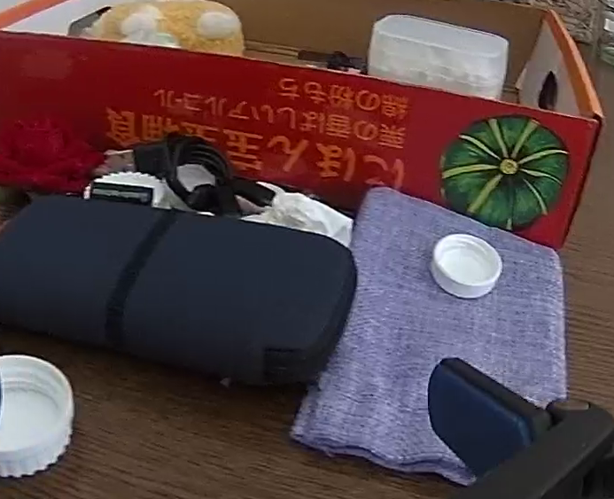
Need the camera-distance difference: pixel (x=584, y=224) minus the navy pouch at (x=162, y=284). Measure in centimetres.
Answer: Just about 12 cm.
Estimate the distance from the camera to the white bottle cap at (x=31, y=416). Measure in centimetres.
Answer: Roughly 19 cm from the viewpoint.
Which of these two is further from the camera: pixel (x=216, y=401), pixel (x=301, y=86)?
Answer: Pixel (x=301, y=86) lies farther out.
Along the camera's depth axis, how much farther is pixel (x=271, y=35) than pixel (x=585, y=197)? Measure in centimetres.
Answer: Pixel (x=271, y=35) is farther by 15 cm.
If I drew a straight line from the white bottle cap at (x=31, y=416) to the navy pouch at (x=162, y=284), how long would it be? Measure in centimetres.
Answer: Looks like 6 cm.
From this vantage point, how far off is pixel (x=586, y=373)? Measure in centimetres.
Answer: Roughly 24 cm.
